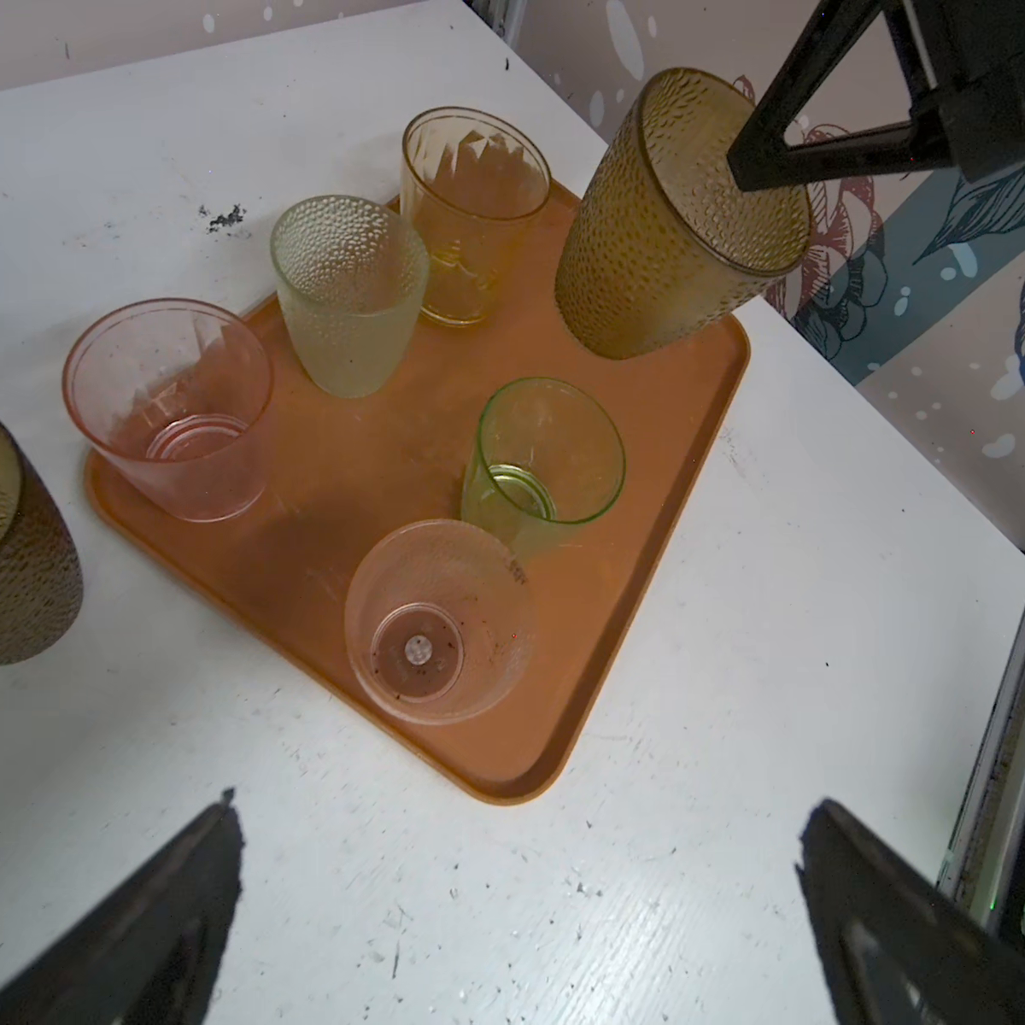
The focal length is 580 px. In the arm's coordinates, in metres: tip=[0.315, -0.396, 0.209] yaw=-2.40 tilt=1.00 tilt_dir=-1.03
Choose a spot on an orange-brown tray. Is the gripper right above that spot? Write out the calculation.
Orange-brown tray: pixel (366, 457)
Where the gripper would land: (387, 836)
Error right in the image ≈ -0.029 m
Error up in the image ≈ 0.176 m
Image right, in the arm's axes = (cos(yaw), sin(yaw)) = (cos(-2.40), sin(-2.40)) = (-0.737, -0.675)
Image up, in the arm's axes = (-sin(yaw), cos(yaw)) = (0.675, -0.737)
Move = error right * image right + error up * image up = -0.029 * (-0.737, -0.675) + 0.176 * (0.675, -0.737) = (0.140, -0.110) m
New position = tip + move = (0.315, -0.396) + (0.140, -0.110) = (0.455, -0.506) m
Distance to move = sqrt(0.140^2 + (-0.110)^2) = 0.178 m
Lined up (within 0.02 m)? 0.178 >= 0.02, so no
